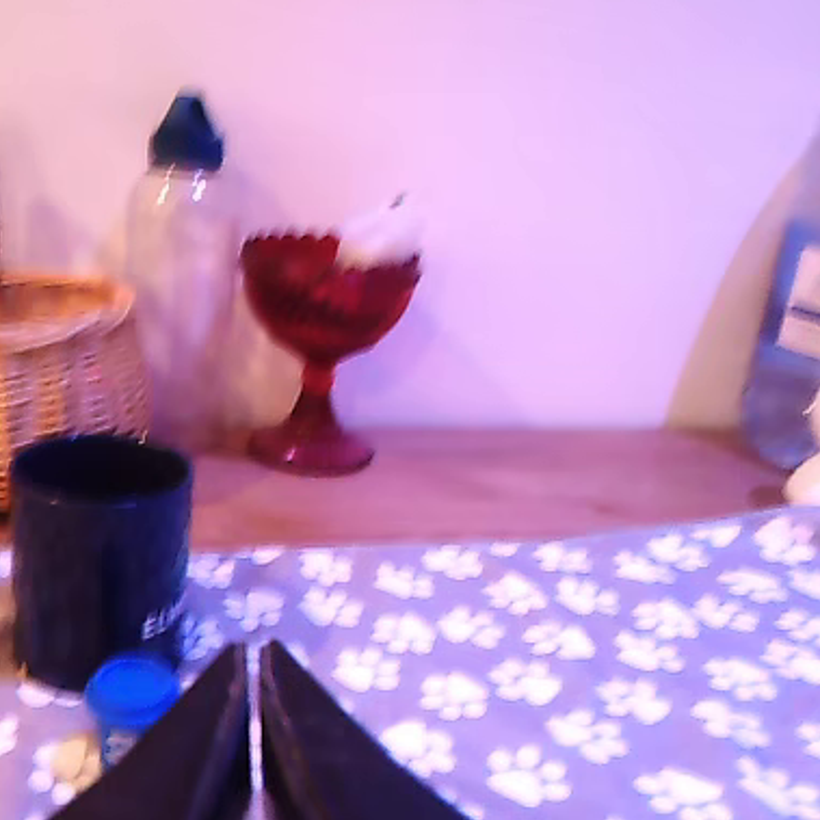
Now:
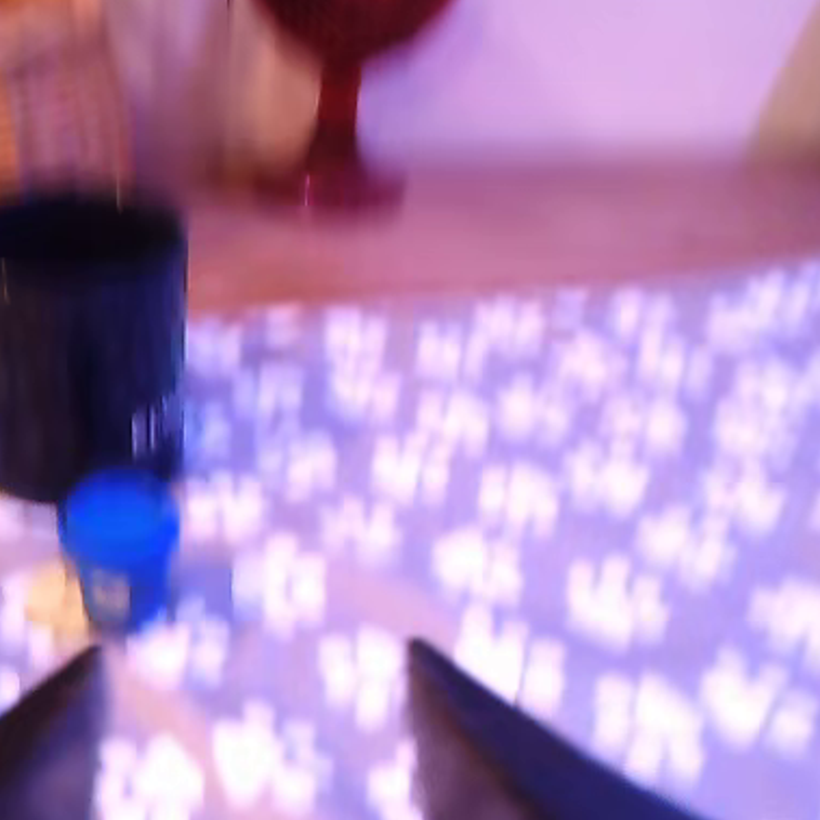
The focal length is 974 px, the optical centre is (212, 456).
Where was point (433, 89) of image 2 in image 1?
[397, 376]
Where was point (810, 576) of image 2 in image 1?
[687, 765]
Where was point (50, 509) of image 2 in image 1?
[77, 694]
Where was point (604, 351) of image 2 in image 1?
[530, 588]
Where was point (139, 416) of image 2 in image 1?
[150, 620]
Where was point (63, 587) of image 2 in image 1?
[84, 758]
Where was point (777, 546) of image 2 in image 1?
[662, 741]
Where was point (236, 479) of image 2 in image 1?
hidden
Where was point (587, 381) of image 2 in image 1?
[513, 611]
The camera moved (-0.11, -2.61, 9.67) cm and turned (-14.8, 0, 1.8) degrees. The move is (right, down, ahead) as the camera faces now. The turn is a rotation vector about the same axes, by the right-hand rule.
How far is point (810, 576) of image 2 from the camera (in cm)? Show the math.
Same point in image 1: (687, 765)
Lens distortion: small
With the camera's turn undone = (687, 765) rotated by (14.8, 0, -1.8) degrees = (671, 490)
Shift in x = 671 - 810 = -139 px
Pixels from centre = 671 - 212 = 459 px
Depth = (focal length * move right - pixels from centre * move ahead) / shift = (974 * (-0.11) - 459 * 9.67) / (-139) = (-107.14 - 4438.53) / (-139) = -4545.67 / (-139) = 32.7 cm
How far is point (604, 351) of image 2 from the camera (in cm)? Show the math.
Same point in image 1: (530, 588)
Lens distortion: small
With the camera's turn undone = (530, 588) rotated by (14.8, 0, -1.8) degrees = (530, 325)
Shift in x = 530 - 604 = -74 px
Pixels from centre = 530 - 212 = 318 px
Depth = (focal length * move right - pixels from centre * move ahead) / shift = (974 * (-0.11) - 318 * 9.67) / (-74) = (-107.14 - 3075.06) / (-74) = -3182.2 / (-74) = 43.0 cm
